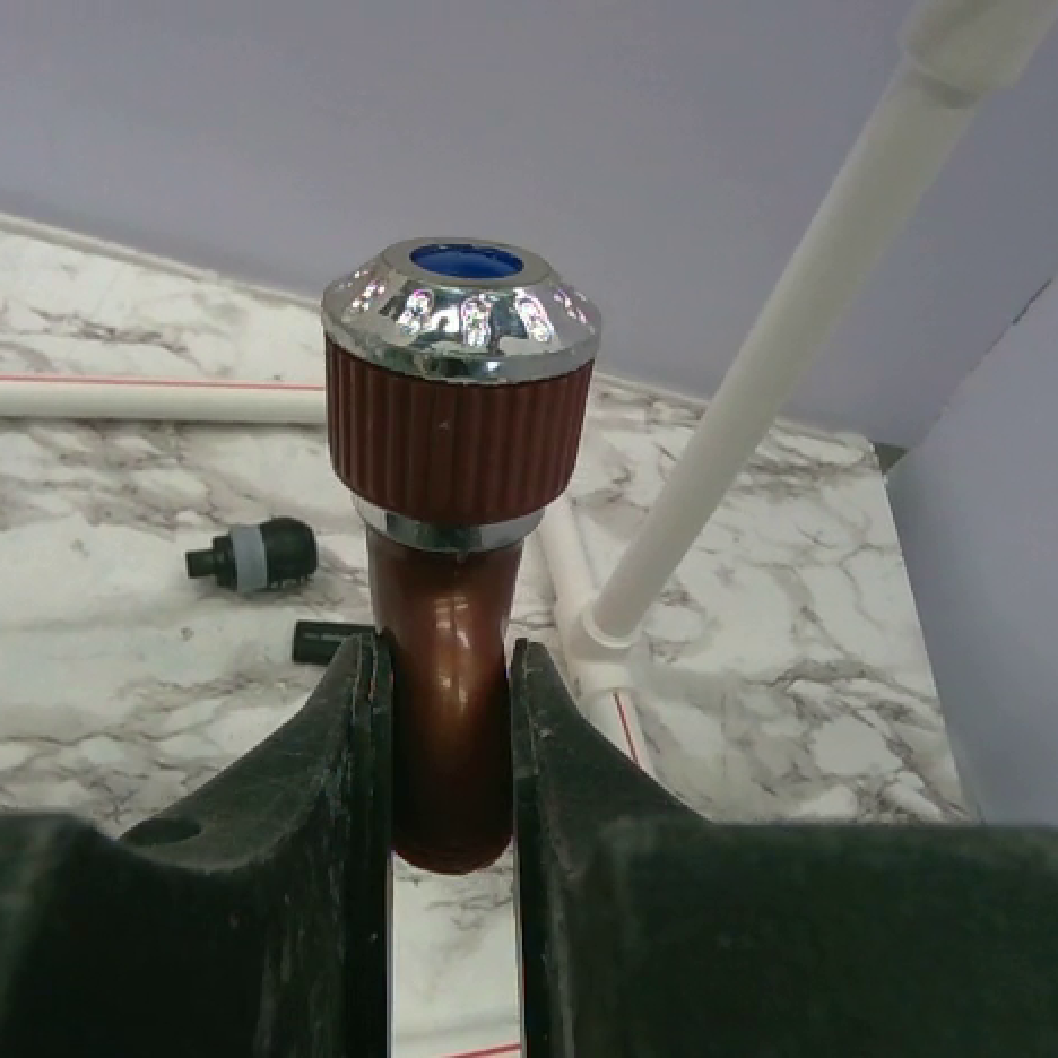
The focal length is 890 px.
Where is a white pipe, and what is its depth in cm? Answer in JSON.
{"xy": [966, 46], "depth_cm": 22.7}
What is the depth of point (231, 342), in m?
0.603
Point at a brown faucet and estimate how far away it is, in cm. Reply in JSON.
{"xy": [457, 340], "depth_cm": 10.5}
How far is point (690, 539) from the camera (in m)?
0.400
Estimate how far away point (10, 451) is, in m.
0.505
